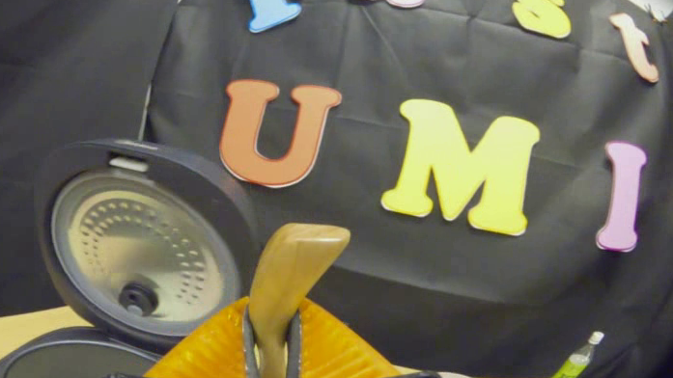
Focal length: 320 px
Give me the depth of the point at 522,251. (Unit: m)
0.608 meters.
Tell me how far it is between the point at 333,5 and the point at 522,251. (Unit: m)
0.859 meters.
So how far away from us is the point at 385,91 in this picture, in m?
0.717 meters.
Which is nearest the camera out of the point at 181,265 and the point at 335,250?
The point at 335,250.
